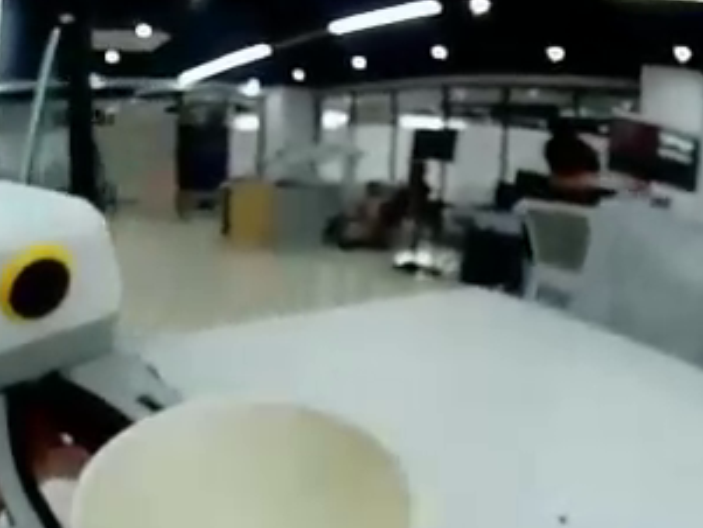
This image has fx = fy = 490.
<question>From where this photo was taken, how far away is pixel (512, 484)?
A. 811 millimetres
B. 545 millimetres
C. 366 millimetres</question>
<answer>C.</answer>
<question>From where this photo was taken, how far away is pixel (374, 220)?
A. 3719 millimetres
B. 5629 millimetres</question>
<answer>B.</answer>
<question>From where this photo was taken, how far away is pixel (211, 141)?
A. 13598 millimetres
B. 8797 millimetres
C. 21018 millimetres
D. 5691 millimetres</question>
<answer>D.</answer>
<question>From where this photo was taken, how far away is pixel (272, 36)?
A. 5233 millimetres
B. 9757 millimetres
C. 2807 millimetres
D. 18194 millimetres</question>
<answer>A.</answer>
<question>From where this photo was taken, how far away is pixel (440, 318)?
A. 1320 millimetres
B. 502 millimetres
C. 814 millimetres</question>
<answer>C.</answer>
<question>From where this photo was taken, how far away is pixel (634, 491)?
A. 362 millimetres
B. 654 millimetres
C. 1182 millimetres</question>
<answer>A.</answer>
